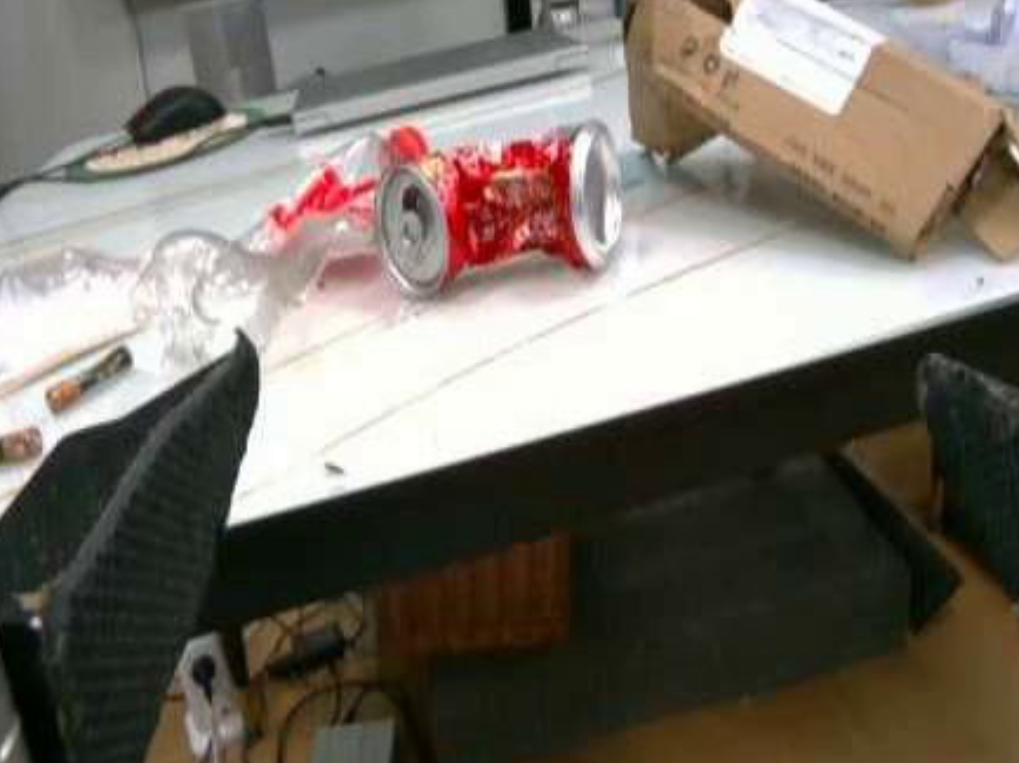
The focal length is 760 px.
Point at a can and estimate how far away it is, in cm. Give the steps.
Location: (469, 206)
Opposite edges: (378, 221), (620, 197)
Size in pixels = sqrt((620 - 378)**2 + (221 - 197)**2) = 243 px
Physical size ~ 12.9 cm
Depth = focal length * physical size / size in pixels = 760 * 12.9 / 243 = 40.3 cm
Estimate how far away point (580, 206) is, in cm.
37.4
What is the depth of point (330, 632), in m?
1.417
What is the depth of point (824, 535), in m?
1.264
